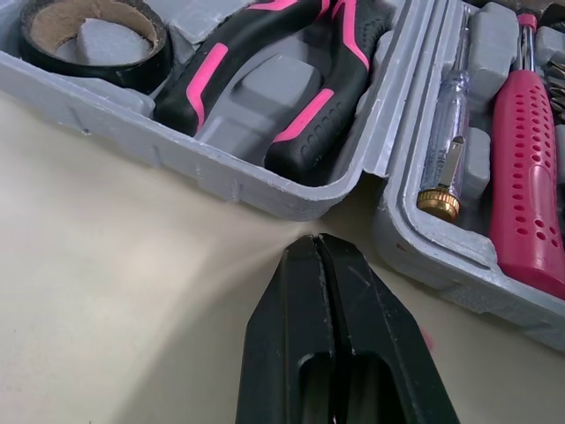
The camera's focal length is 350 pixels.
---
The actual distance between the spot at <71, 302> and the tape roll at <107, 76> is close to six centimetres.
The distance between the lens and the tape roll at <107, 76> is nine centimetres.
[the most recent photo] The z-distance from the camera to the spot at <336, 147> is ten centimetres.
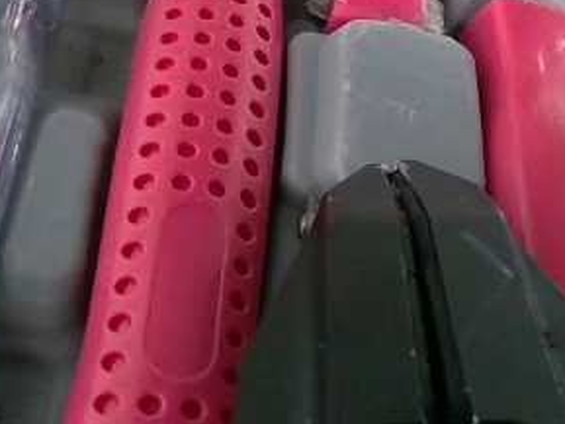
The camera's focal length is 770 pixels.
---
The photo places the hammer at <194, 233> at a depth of ten centimetres.
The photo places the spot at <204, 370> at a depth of nine centimetres.
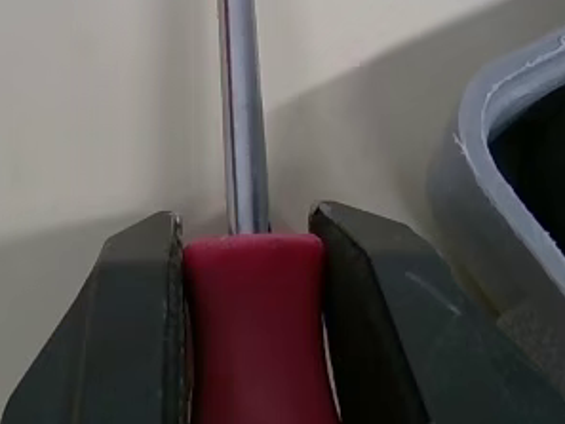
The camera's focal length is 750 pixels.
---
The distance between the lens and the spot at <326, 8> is twelve centimetres.
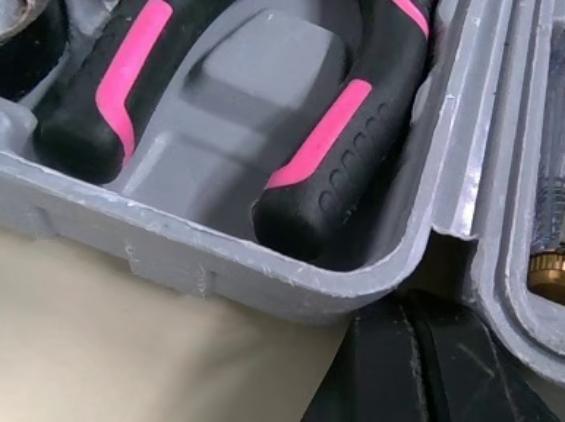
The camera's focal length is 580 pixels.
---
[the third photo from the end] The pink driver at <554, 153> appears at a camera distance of eleven centimetres.
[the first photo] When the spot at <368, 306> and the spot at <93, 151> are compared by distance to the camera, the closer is the spot at <368, 306>.
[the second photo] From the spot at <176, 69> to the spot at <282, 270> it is three centimetres.
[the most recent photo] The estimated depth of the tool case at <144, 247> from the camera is eight centimetres.
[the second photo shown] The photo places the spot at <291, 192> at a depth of eleven centimetres.
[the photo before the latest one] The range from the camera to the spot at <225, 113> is eleven centimetres.
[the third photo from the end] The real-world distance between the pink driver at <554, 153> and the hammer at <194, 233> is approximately five centimetres.
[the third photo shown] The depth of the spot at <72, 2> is twelve centimetres.
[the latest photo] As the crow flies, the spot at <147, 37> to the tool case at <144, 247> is three centimetres.
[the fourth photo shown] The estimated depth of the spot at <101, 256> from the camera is ten centimetres.
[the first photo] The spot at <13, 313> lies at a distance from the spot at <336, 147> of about nine centimetres.
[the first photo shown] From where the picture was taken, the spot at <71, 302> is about eight centimetres away.
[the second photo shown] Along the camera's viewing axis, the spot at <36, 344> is ten centimetres out.
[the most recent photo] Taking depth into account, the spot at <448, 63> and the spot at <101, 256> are seven centimetres apart.
